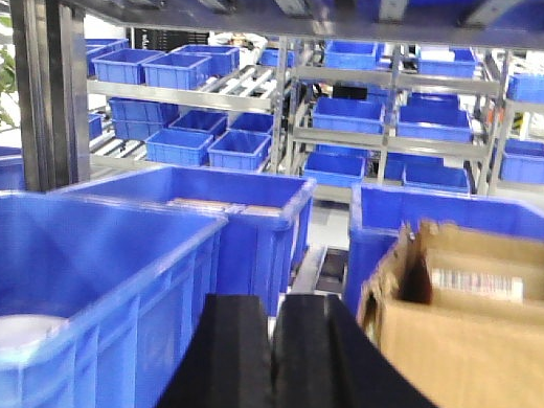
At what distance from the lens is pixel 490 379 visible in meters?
0.339

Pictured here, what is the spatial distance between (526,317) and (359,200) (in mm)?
470

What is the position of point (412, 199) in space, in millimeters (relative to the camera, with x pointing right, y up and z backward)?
(276, 10, -1022)

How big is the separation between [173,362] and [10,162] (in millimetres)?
622

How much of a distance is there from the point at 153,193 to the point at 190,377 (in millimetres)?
962

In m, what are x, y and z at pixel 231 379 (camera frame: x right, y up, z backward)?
(-0.007, -0.028, -0.086)

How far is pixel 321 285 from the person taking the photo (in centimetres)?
107.2

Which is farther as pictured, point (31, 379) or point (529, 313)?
point (529, 313)

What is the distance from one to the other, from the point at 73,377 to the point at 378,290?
0.207m

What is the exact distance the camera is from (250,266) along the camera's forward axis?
2.248ft

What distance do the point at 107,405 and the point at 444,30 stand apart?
0.785 m

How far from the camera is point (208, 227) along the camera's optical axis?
588 mm

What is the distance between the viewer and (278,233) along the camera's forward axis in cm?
68.5

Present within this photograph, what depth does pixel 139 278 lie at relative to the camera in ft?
1.341

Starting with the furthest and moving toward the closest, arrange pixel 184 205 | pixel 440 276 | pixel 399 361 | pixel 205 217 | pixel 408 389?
pixel 184 205 → pixel 205 217 → pixel 440 276 → pixel 399 361 → pixel 408 389

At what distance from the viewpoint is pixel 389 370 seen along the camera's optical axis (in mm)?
86

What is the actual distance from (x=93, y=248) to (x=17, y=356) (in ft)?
1.356

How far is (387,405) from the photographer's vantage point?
3.01 inches

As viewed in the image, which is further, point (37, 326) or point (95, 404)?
point (37, 326)

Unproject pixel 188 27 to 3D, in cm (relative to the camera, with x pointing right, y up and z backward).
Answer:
(-15.2, 32.5, -95.3)

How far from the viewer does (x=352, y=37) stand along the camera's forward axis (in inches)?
35.97

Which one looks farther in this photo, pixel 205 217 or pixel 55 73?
pixel 55 73

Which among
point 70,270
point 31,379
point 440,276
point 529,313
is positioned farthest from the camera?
point 70,270
